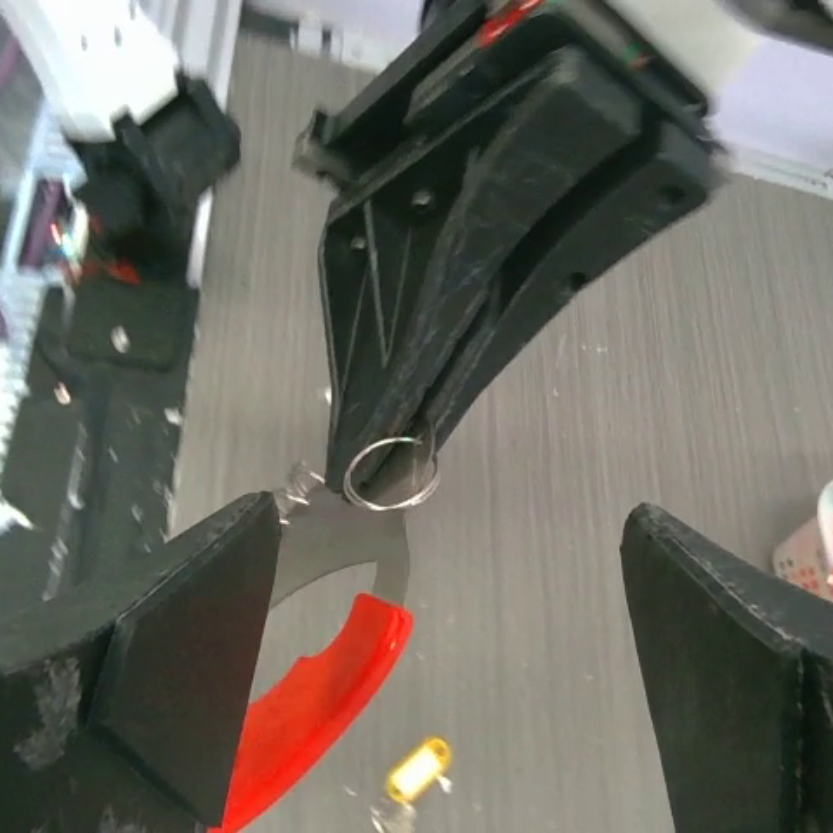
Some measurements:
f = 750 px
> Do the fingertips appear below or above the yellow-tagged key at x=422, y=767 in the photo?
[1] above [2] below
1
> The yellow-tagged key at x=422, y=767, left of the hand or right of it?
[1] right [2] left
2
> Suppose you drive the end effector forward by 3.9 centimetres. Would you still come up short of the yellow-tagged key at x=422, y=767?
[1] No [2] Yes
2
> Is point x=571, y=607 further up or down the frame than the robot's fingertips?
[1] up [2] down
2
